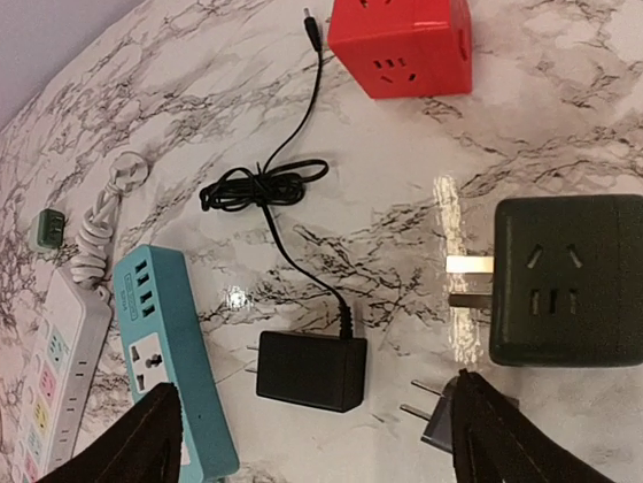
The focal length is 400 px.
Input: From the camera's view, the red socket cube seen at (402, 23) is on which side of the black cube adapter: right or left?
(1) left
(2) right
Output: 1
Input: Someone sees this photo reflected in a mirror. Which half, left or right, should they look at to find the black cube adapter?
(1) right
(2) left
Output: 2
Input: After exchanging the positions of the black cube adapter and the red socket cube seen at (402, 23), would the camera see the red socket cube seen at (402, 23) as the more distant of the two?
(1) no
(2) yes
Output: 1
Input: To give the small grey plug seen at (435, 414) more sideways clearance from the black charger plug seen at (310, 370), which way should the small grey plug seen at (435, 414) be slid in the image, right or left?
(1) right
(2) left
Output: 1
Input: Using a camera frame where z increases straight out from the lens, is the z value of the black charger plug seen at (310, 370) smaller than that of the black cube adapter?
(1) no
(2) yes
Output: 1
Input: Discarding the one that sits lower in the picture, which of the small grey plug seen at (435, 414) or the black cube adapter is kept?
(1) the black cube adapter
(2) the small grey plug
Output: 1
